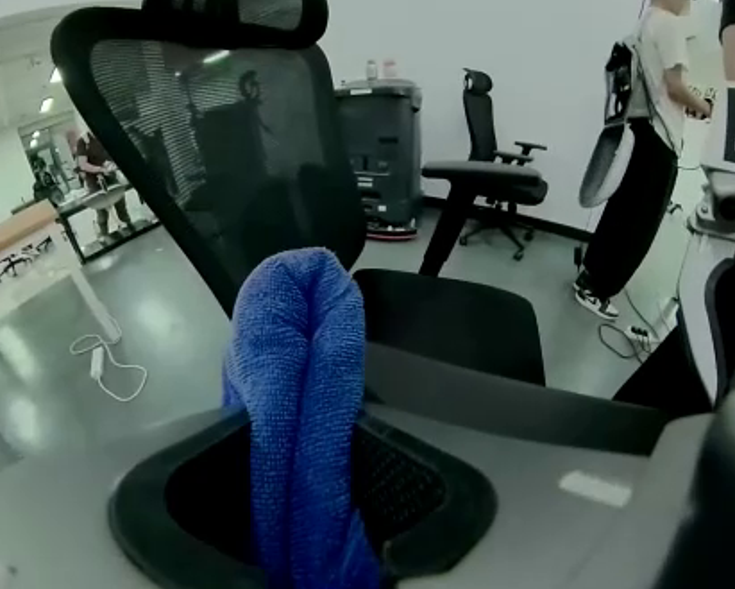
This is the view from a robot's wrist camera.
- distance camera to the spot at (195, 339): 116.8cm
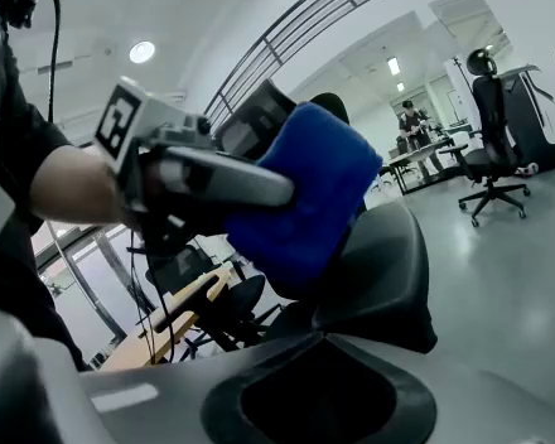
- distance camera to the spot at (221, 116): 427.3cm
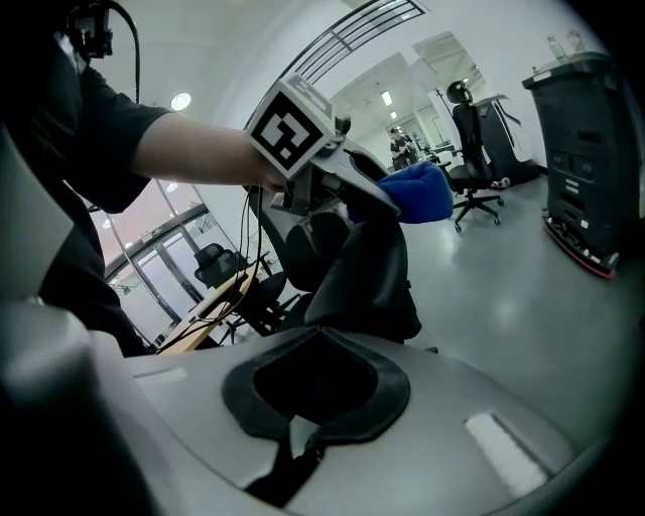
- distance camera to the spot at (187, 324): 70.2cm
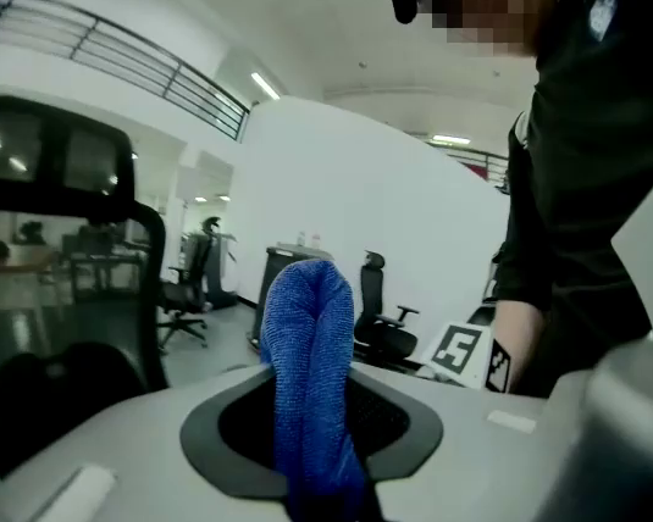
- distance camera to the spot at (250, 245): 265.4cm
